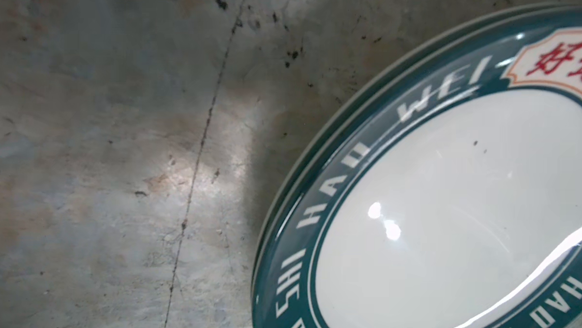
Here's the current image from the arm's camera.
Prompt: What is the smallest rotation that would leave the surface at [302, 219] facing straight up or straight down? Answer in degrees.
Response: about 29 deg

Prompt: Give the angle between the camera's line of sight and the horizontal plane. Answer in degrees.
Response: about 58 deg

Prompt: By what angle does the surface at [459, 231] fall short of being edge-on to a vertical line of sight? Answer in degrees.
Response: about 89 deg

